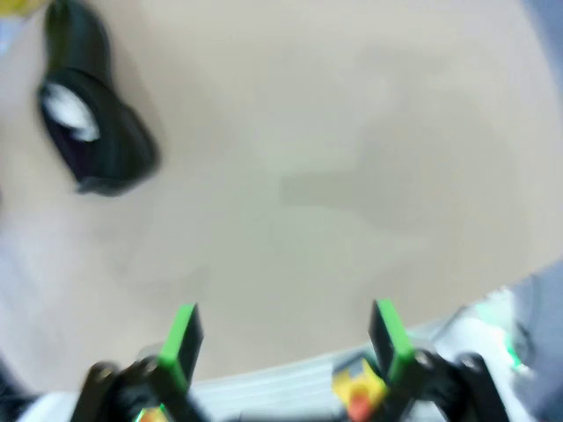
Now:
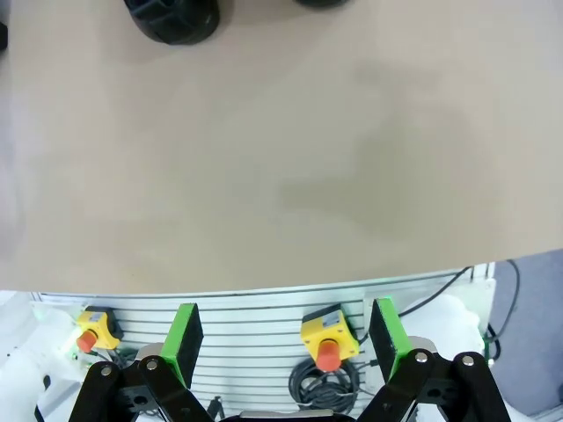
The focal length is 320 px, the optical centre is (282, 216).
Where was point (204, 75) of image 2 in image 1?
[165, 203]
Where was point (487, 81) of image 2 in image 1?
[434, 125]
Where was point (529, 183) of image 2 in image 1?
[508, 209]
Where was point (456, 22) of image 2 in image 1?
[383, 74]
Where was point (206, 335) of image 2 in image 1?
[250, 399]
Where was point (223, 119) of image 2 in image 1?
[194, 238]
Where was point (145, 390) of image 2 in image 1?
on the gripper
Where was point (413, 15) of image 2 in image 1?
[336, 85]
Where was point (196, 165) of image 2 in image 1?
[186, 280]
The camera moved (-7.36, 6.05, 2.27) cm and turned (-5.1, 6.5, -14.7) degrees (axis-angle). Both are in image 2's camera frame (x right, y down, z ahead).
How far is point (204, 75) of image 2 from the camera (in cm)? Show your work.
Same point in image 1: (165, 203)
Lens distortion: too large to triangulate
Depth ≈ 28.5 cm
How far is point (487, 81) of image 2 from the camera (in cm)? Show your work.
Same point in image 1: (434, 125)
Lens distortion: too large to triangulate
Depth ≈ 25.0 cm
